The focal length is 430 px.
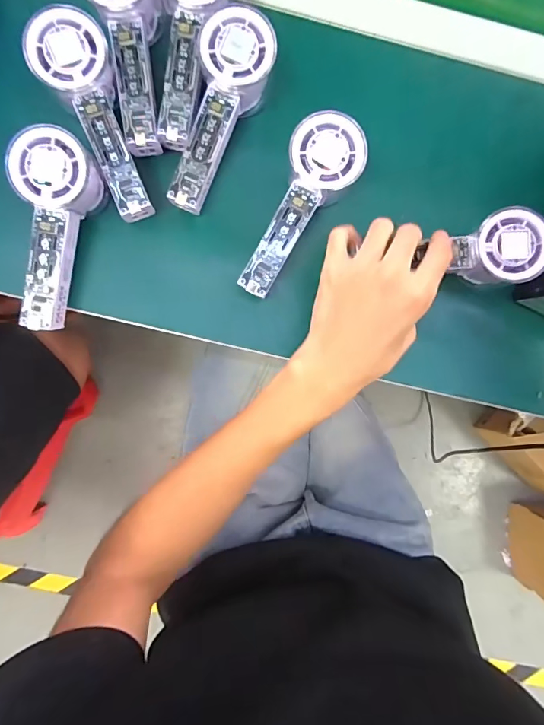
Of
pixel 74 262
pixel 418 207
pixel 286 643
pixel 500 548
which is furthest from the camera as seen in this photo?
pixel 500 548

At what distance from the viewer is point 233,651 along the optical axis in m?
0.294

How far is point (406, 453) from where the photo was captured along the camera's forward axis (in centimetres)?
120.1

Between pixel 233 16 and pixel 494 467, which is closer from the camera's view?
pixel 233 16

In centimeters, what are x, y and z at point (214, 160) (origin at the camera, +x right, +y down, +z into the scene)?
(-4.7, -16.2, 34.3)

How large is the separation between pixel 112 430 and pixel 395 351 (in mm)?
1100

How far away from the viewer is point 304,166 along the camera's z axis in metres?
0.327

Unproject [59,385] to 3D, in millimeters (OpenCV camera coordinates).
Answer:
(-282, 30, 572)

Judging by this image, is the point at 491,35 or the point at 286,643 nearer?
the point at 286,643

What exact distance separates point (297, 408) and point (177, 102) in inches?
10.21

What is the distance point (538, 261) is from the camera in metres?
0.336

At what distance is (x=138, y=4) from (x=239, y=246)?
19.7cm

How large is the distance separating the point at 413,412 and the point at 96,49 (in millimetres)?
1077

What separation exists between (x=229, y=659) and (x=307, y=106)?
443 millimetres

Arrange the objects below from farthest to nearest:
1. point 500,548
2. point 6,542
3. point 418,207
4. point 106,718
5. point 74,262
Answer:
point 500,548 → point 6,542 → point 418,207 → point 74,262 → point 106,718

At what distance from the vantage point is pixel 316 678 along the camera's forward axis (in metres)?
0.275

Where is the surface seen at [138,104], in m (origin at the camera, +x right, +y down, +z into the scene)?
(-0.106, -0.205, 0.336)

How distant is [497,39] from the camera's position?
39.5cm

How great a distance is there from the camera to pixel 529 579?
45.70 inches

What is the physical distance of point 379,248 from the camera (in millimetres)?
313

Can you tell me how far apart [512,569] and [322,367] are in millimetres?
1224

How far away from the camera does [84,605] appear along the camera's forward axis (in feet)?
1.065
